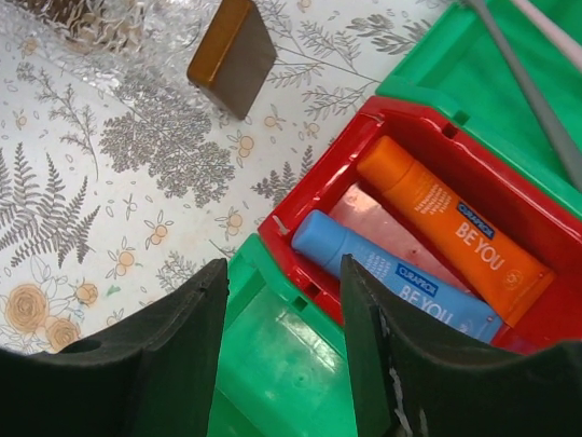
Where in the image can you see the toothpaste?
(395, 285)

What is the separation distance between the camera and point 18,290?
0.349 m

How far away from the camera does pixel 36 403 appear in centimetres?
4.3

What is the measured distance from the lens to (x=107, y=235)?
1.111 feet

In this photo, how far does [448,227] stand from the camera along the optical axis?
0.255m

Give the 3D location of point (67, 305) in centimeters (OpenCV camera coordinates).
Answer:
(-18.2, 7.1, 34.0)

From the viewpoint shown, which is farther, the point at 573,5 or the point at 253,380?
the point at 253,380

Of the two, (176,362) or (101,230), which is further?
(101,230)

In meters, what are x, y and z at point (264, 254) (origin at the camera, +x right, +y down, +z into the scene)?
(-0.016, 0.022, 0.261)

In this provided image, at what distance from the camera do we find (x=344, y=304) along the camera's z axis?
141 mm

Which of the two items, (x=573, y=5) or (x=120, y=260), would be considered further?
(x=120, y=260)

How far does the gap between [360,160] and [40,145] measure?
27.3 centimetres

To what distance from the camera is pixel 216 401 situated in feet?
0.945

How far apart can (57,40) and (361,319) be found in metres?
0.378

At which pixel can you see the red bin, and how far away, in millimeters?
[416,123], 232 millimeters

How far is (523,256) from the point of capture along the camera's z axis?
0.268 meters

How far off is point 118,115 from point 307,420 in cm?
27.8

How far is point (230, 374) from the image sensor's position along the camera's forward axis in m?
0.310

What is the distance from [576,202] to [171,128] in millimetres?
276
